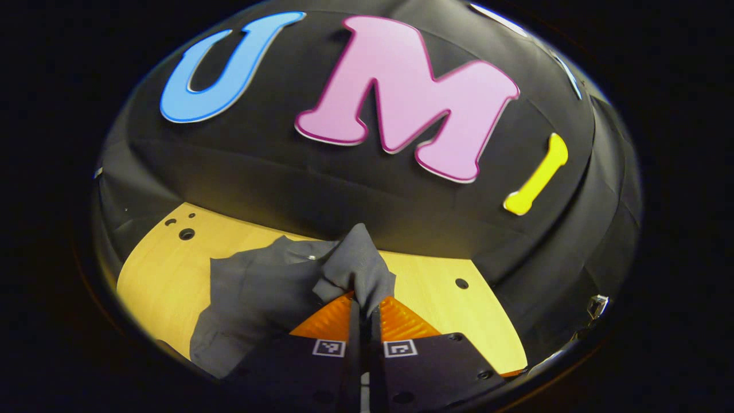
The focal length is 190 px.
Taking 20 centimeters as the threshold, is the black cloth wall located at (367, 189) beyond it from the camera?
Yes
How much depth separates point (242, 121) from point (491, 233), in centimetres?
22.5 centimeters
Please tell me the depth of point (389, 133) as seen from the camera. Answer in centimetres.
26.8 centimeters
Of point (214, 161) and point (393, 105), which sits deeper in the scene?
Point (214, 161)
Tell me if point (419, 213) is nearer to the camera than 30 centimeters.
No
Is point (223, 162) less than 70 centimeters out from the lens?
Yes
